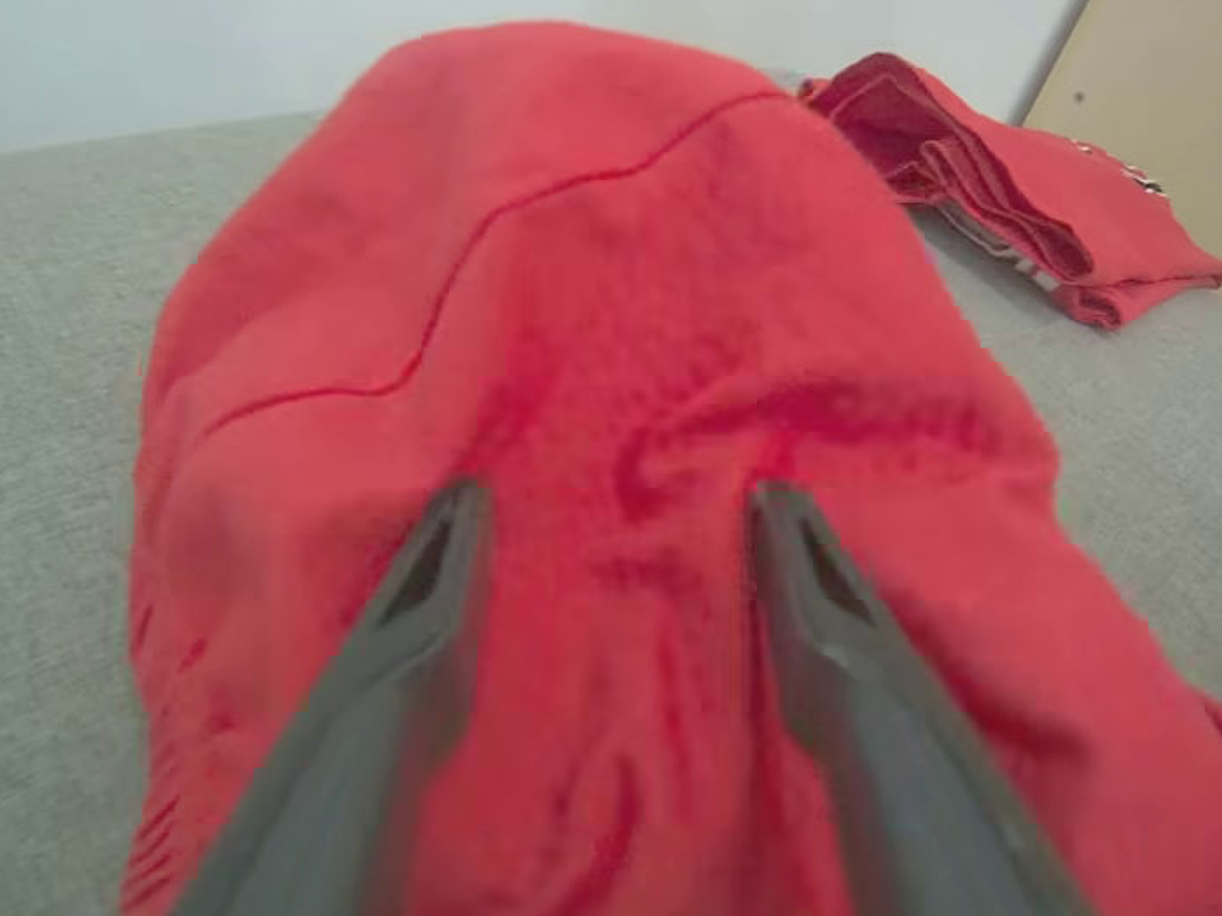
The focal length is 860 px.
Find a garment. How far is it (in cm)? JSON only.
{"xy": [1044, 198], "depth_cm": 33.5}
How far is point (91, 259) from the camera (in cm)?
23.8
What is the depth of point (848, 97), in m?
0.379
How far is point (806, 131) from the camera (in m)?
0.120
